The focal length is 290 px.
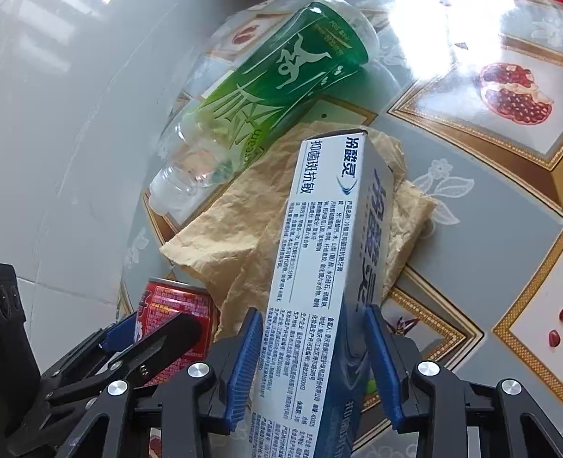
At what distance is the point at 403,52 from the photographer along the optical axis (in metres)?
0.17

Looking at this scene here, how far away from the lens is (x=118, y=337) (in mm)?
168

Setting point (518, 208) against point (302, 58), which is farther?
point (302, 58)

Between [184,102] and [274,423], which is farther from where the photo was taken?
[184,102]

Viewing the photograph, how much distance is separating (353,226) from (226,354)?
64mm

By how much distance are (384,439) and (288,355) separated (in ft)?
0.21

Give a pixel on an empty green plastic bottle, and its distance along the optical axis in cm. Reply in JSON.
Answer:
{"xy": [262, 95], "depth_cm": 18.2}

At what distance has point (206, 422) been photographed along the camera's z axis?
6.2 centimetres

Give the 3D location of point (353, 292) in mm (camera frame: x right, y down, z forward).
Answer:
(26, 23, 101)

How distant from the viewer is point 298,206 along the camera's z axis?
11.4 centimetres

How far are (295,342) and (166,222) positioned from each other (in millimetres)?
214

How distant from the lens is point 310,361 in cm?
9.3

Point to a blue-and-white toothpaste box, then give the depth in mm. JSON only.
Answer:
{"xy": [322, 243], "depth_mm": 104}

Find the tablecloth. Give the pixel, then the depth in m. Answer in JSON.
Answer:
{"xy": [539, 220], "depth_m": 0.088}

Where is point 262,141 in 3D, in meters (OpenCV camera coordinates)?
(-0.016, -0.067, 0.211)

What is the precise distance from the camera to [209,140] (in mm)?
193

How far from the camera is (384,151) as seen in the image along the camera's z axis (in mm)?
147

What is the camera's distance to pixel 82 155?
1.028 feet

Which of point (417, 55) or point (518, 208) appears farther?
point (417, 55)

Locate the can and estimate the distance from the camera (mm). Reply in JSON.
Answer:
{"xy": [174, 301], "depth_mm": 153}

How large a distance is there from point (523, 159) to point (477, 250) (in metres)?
0.06
